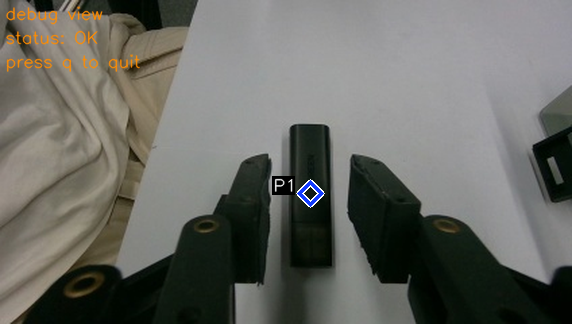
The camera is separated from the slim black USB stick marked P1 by twelve centimetres.
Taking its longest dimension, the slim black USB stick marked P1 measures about six centimetres.
